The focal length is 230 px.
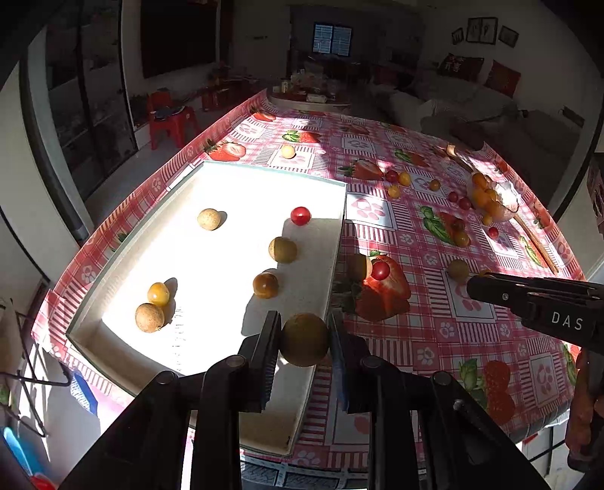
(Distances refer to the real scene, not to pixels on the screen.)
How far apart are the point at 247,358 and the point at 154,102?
2325mm

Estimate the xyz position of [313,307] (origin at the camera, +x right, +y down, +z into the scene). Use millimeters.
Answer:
(8, 43, 199)

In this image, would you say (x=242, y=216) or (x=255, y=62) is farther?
(x=255, y=62)

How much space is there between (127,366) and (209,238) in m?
0.158

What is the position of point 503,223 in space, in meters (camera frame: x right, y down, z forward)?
(0.399, -0.069, 0.336)

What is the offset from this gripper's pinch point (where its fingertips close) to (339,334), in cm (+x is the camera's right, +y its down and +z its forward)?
(1.5, -0.3, -3.8)

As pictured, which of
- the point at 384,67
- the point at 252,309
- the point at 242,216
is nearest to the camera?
the point at 252,309

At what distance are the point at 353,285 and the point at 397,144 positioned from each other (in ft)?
1.501

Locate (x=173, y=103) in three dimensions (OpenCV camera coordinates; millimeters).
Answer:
(-1255, -1476, 1605)

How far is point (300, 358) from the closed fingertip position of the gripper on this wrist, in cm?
3.1

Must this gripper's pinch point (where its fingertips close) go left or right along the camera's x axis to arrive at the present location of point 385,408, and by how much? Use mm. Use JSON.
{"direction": "right", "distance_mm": 23}

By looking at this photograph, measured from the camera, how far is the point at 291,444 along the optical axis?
105 mm

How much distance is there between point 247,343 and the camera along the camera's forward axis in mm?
89

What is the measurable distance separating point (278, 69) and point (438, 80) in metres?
3.079

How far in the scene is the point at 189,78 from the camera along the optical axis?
2.089 metres

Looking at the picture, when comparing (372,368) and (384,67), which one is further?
(384,67)

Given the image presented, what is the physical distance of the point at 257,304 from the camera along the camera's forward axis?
0.195 meters

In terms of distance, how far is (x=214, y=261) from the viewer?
0.220 metres

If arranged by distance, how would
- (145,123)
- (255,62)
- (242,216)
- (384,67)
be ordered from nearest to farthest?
1. (242,216)
2. (145,123)
3. (384,67)
4. (255,62)

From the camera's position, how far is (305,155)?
397 millimetres

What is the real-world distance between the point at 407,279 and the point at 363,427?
0.507 feet

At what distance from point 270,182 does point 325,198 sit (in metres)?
0.075

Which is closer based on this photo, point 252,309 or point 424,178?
point 252,309

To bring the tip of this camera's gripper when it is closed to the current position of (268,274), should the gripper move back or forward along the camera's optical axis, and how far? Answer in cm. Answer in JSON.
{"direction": "forward", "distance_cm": 6.3}

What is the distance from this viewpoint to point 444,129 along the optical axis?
1.115 m

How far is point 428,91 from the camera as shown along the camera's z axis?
2126 millimetres

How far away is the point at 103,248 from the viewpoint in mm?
181
